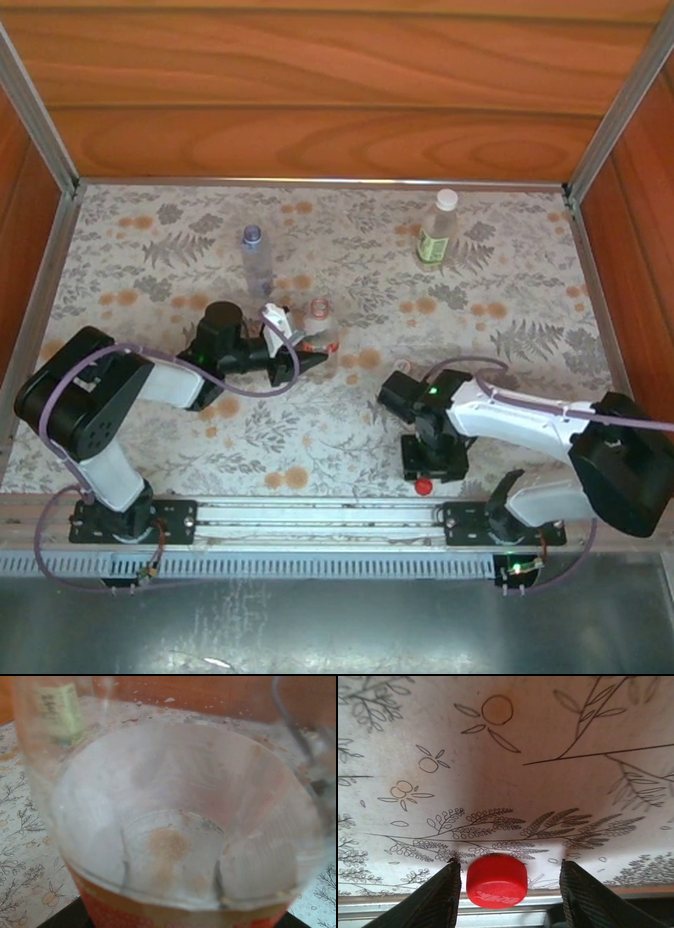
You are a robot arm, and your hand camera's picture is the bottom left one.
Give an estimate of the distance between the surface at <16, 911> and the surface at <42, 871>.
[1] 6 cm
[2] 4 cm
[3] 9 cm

[2] 4 cm

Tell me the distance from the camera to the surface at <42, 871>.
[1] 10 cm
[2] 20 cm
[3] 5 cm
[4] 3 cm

[2] 20 cm

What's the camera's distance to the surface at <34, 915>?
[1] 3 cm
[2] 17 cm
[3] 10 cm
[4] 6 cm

[2] 17 cm

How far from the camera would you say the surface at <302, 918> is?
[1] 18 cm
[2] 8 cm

[1] 18 cm

